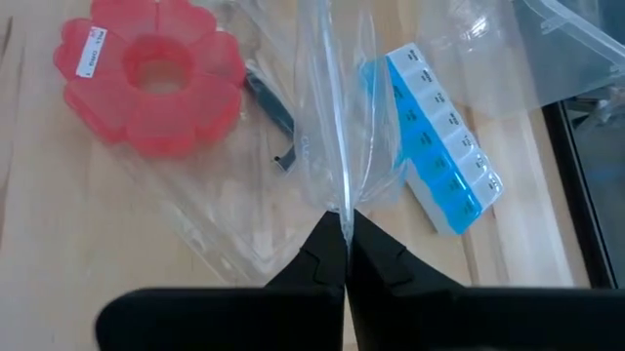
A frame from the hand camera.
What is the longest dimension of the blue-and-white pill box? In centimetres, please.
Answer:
Around 16.2 cm.
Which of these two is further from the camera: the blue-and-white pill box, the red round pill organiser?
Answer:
The blue-and-white pill box.
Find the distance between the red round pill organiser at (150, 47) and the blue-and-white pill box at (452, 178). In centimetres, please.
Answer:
Around 28.9 cm.
